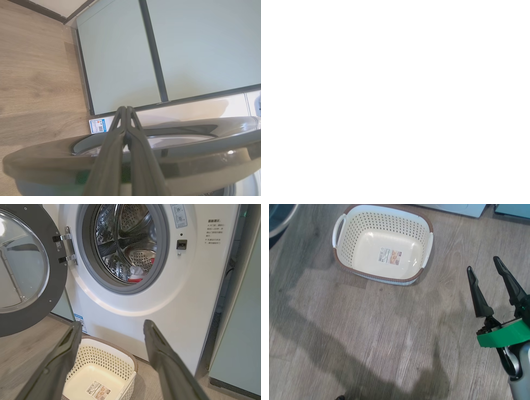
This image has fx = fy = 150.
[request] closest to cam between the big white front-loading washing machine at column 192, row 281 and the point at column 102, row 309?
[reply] The big white front-loading washing machine at column 192, row 281.
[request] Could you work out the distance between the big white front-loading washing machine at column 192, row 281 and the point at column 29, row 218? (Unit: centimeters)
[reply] ~49.6 cm.
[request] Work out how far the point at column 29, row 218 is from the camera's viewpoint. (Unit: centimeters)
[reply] ~41.0 cm.
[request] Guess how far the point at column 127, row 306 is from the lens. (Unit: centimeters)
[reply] ~56.5 cm.
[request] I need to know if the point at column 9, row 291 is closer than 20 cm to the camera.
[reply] No.
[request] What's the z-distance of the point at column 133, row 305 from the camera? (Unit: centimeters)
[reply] ~55.0 cm.
